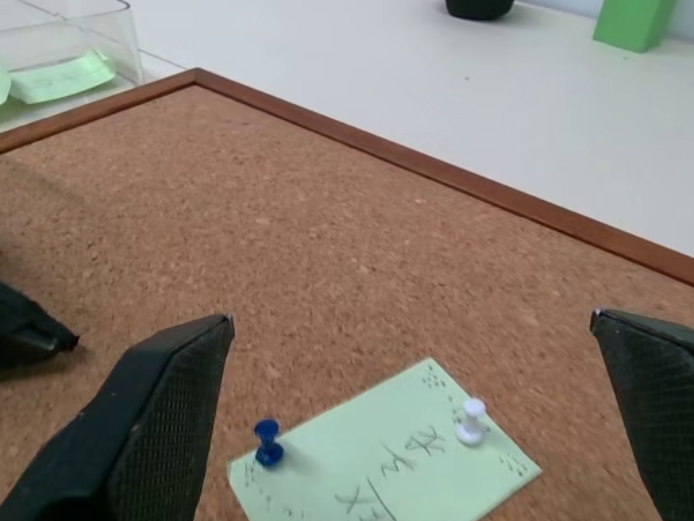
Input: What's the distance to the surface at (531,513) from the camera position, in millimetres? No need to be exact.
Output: 139 millimeters
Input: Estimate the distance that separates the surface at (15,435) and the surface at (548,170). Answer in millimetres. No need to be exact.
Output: 275 millimeters
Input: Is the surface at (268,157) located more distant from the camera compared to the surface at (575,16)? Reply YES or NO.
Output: NO
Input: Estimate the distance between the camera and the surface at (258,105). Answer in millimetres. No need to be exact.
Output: 327 millimeters
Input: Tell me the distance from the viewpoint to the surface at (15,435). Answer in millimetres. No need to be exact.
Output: 151 millimeters
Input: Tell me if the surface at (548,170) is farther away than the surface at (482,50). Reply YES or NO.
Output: NO
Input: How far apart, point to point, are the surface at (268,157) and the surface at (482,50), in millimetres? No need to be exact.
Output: 266 millimeters
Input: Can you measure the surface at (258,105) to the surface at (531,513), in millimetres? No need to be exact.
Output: 269 millimeters
